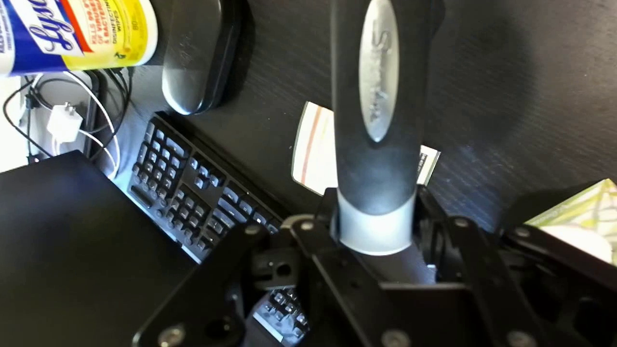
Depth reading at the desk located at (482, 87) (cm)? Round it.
Around 31 cm.
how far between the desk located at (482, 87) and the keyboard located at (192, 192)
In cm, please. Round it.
Around 38 cm.
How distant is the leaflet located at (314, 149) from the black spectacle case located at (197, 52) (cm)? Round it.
Around 17 cm.
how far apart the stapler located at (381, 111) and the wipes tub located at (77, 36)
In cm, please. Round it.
Around 38 cm.
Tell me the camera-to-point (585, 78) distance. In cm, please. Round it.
Around 27 cm.
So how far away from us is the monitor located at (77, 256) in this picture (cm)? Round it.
Around 38 cm.
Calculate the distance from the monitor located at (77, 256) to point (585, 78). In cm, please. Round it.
Around 50 cm.
